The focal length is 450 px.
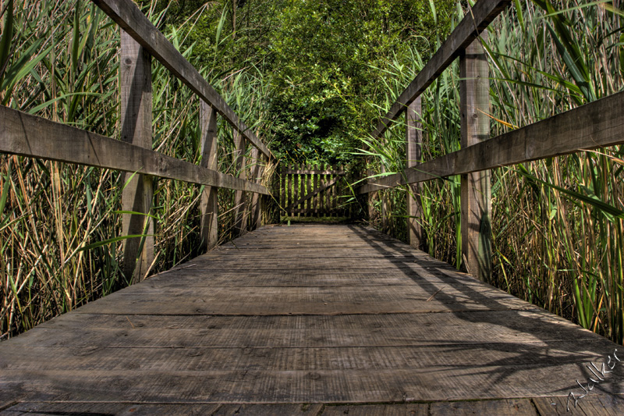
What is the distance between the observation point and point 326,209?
9.03 meters

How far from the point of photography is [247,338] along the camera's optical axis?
1265 mm

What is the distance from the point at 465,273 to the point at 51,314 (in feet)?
5.88

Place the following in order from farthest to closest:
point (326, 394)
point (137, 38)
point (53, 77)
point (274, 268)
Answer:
point (274, 268)
point (137, 38)
point (53, 77)
point (326, 394)

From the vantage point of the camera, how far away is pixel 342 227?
647 cm

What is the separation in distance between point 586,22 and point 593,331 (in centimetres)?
92

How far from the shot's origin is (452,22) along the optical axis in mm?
2406

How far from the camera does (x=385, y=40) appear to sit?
6633 millimetres

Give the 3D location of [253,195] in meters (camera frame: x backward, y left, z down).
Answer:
(-5.39, 0.70, -0.15)

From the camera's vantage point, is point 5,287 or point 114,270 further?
point 114,270

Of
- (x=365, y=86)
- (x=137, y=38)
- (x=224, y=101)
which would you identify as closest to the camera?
(x=137, y=38)

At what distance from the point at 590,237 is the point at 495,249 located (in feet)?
2.56

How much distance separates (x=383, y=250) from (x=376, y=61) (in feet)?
13.7

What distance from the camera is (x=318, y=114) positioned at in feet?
29.7

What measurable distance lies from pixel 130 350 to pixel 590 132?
126cm

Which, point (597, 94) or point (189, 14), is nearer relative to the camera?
point (597, 94)

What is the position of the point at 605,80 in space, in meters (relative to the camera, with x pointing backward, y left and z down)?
(-1.26, -0.82, -0.36)

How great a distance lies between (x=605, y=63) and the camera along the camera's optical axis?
122cm

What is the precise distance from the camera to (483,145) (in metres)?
1.80

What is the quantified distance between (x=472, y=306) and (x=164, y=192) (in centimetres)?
172

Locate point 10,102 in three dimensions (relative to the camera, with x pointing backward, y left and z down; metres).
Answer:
(-1.61, 1.08, -0.38)

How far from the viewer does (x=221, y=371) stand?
1.02 meters

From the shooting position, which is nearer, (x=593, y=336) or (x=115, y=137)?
(x=593, y=336)
